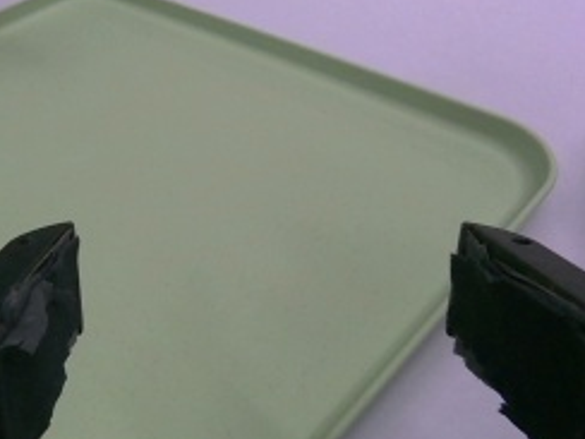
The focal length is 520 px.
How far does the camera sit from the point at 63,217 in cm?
23.4

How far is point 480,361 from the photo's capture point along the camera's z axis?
0.094 meters

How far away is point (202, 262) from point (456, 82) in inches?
7.03

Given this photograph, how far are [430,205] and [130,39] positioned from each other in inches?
9.35

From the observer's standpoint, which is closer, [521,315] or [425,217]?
[521,315]

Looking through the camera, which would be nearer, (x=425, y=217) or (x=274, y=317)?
(x=274, y=317)

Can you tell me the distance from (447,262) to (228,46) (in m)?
0.204

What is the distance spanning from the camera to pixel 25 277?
7.2 cm

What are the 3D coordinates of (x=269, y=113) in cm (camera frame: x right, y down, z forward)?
(-1.3, -5.7, 28.2)

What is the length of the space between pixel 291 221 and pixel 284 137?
0.192 ft

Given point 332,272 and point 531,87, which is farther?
point 531,87

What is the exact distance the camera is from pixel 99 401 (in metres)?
0.170

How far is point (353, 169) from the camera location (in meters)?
0.249

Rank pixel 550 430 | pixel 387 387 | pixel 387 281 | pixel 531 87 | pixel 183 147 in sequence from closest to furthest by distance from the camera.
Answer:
pixel 550 430, pixel 387 387, pixel 387 281, pixel 183 147, pixel 531 87

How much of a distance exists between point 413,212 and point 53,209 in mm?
164

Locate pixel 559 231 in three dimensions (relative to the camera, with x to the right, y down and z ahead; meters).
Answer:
(0.105, 0.005, 0.223)

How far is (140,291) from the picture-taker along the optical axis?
203 mm

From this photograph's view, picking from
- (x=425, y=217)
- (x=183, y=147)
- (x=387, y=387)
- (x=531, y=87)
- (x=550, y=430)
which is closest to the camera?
(x=550, y=430)

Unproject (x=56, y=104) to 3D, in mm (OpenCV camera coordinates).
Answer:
(-143, -70, 300)

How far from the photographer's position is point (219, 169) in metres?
0.253

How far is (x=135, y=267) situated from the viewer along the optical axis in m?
0.212

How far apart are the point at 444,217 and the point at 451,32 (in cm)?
16.2

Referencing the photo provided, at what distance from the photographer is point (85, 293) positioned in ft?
0.666
